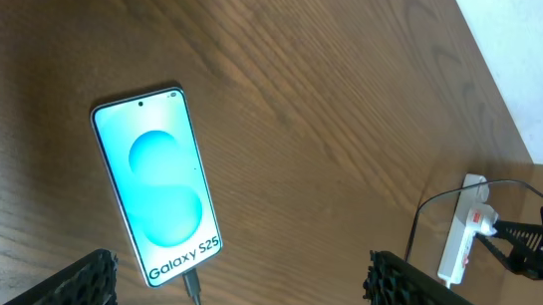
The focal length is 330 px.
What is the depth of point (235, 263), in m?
0.305
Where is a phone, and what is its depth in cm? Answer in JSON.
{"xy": [141, 124], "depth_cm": 23.0}
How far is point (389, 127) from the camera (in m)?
0.437
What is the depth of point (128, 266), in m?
0.243
